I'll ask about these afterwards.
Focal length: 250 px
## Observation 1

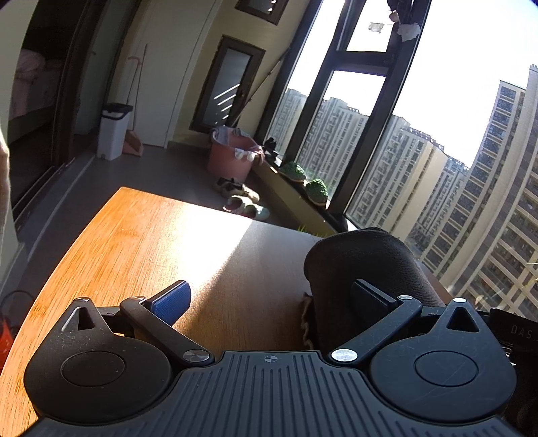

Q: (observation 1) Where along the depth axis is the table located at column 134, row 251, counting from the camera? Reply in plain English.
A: 18 cm or so.
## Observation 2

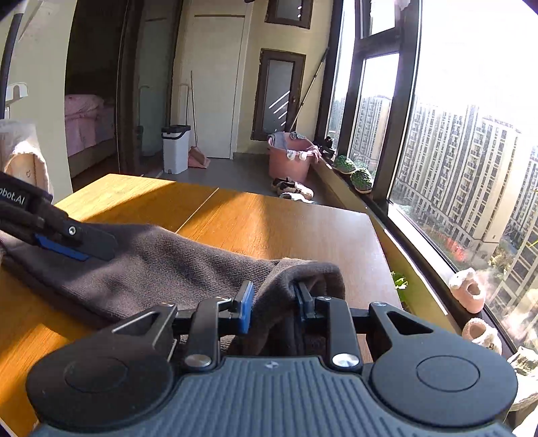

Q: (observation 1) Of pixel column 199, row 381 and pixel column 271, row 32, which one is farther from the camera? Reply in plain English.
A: pixel column 271, row 32
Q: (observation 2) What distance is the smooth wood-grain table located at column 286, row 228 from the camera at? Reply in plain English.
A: Approximately 34 cm.
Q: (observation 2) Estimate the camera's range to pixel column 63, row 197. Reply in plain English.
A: Roughly 77 cm from the viewpoint.
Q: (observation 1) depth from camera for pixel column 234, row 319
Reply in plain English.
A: Roughly 16 cm.
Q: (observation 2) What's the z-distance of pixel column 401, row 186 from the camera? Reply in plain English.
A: Approximately 117 cm.
